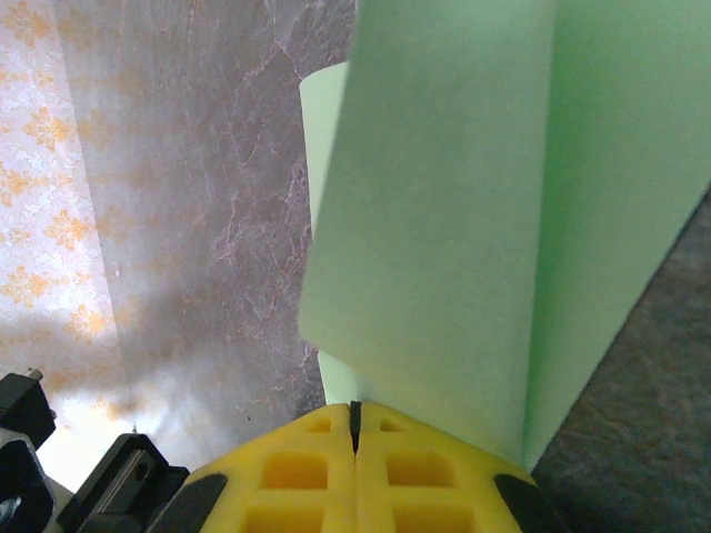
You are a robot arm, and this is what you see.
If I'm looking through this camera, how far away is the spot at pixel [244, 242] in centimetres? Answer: 14.5 cm
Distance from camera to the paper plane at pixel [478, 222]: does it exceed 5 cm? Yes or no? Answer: yes
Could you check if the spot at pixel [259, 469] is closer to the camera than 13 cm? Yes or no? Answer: yes
